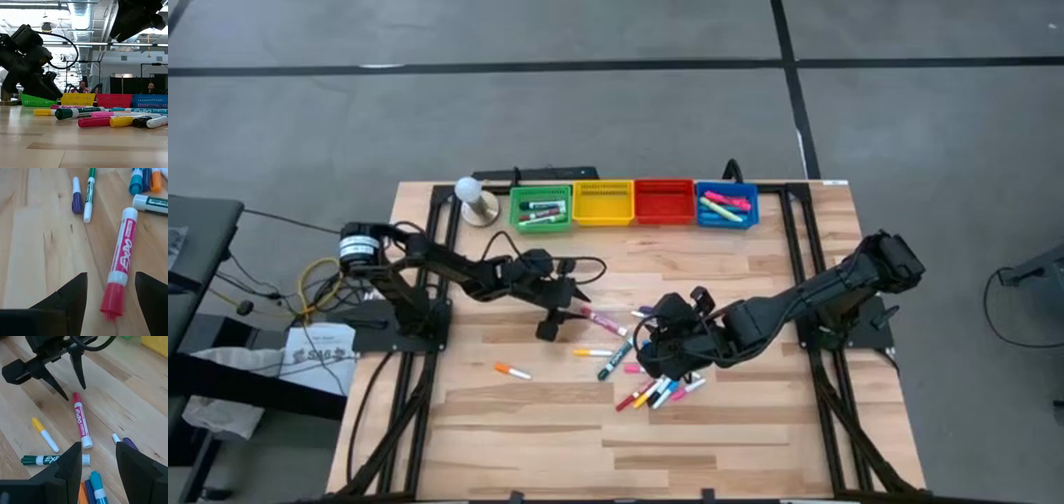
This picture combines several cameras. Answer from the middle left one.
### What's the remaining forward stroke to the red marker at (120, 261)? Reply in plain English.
The forward offset of the red marker at (120, 261) from the gripper's fingertips along the approach axis is 2.8 centimeters.

